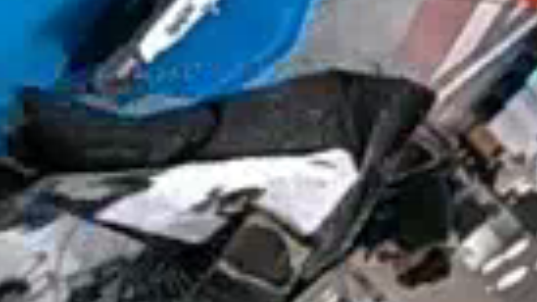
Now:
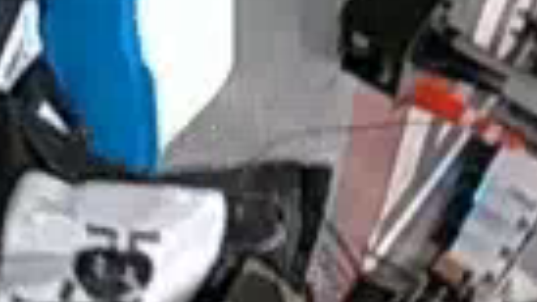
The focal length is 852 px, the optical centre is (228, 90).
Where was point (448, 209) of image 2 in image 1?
[498, 84]
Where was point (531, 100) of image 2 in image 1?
out of view
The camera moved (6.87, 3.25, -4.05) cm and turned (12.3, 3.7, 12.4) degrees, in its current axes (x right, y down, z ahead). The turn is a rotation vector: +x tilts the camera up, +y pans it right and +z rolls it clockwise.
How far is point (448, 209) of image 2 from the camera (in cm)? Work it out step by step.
In image 1: (498, 84)
Lens distortion: small
Without the rotation = (498, 84) rotated by (-12.3, -3.7, -12.4) degrees = (454, 214)
Shift in x = 454 - 448 = 6 px, too small to triangulate
Estimated depth ≈ 904.3 cm
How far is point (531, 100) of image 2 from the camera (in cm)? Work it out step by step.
In image 1: out of view, so can't triangulate
Estimated depth ≈ 325.6 cm
